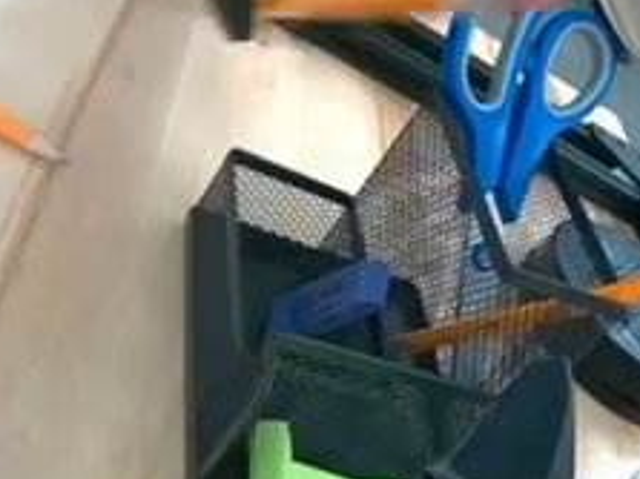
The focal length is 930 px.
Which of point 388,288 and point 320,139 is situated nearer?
point 388,288

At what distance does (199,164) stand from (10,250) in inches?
4.08

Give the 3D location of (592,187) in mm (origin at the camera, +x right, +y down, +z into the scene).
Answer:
(181, -35, 598)

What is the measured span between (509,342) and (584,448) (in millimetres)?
126

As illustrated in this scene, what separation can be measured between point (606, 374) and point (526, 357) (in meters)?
0.149

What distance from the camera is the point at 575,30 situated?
375mm

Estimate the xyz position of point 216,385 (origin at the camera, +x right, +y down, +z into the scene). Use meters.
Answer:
(-0.029, 0.044, 0.295)

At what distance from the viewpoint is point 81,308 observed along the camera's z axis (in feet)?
1.044

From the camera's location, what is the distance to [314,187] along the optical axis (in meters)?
0.367

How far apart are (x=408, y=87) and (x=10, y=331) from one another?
325mm

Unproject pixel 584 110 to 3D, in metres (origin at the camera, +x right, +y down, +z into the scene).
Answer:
(0.100, -0.050, 0.344)

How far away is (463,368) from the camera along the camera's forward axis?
1.027 feet

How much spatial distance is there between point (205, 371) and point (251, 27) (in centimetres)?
13.1

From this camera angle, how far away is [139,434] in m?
0.294

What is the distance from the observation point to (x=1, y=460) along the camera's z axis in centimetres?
26.7

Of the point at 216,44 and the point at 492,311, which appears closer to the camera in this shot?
the point at 492,311

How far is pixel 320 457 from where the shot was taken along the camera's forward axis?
30.6cm

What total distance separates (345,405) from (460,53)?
13.1 centimetres

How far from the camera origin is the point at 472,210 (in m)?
0.325

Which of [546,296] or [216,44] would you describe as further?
[216,44]

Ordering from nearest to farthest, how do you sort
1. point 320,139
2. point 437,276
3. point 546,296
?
point 546,296
point 437,276
point 320,139

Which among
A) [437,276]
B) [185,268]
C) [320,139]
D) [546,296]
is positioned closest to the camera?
[546,296]

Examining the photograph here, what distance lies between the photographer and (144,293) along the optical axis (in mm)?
337
